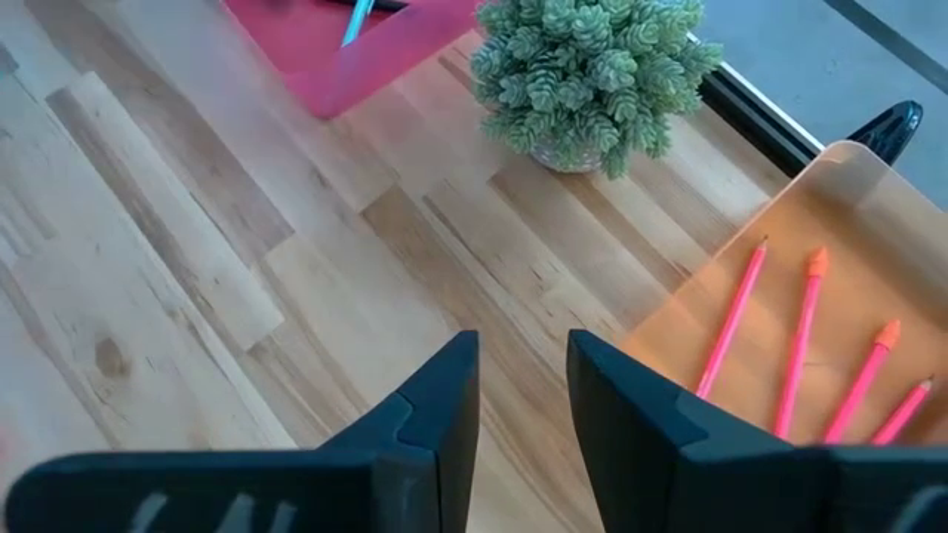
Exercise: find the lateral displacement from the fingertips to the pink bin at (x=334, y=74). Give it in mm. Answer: Left by 132 mm.
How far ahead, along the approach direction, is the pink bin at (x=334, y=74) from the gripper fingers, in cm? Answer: 31.9 cm.
